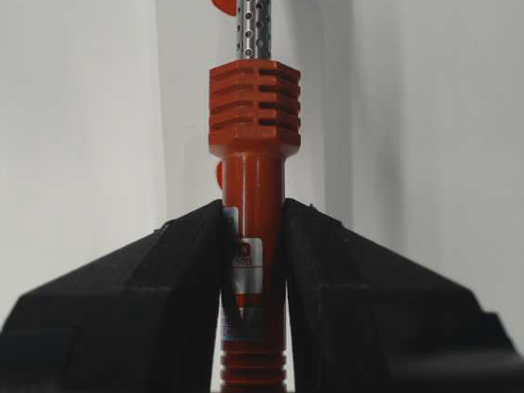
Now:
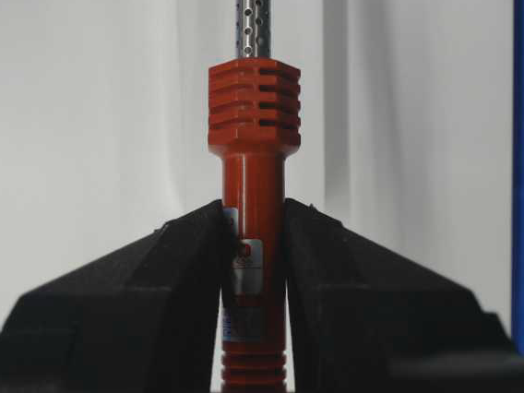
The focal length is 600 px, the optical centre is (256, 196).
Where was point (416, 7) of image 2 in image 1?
[427, 70]
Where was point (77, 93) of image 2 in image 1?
[53, 174]
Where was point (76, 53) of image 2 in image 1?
[50, 131]
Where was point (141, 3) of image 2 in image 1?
[120, 74]
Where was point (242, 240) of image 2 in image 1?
moved
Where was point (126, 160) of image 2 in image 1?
[109, 245]
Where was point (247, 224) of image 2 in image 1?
moved
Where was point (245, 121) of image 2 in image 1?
moved
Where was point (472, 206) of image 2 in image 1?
[490, 286]
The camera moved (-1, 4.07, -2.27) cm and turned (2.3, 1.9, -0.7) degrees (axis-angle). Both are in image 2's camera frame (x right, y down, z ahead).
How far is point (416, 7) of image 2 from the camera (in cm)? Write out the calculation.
Match in image 1: (427, 70)
Lens distortion: small
Corrected for the turn = (427, 70) rotated by (-2.3, -1.9, 0.7) degrees = (406, 98)
Shift in y = 98 - 7 = 91 px
Pixels from centre = 98 - 196 = -98 px
Depth = (focal length * move down - pixels from centre * move ahead) / shift = (600 * 4.07 - (-98) * (-2.27)) / 91 = (2442 - 222.46) / 91 = 2219.54 / 91 = 24.4 cm
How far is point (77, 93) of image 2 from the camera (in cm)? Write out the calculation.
Match in image 1: (53, 174)
Lens distortion: small
Corrected for the turn = (53, 174) rotated by (-2.3, -1.9, 0.7) degrees = (31, 195)
Shift in y = 195 - 93 = 102 px
Pixels from centre = 195 - 196 = -1 px
Depth = (focal length * move down - pixels from centre * move ahead) / shift = (600 * 4.07 - (-1) * (-2.27)) / 102 = (2442 - 2.27) / 102 = 2439.73 / 102 = 23.9 cm
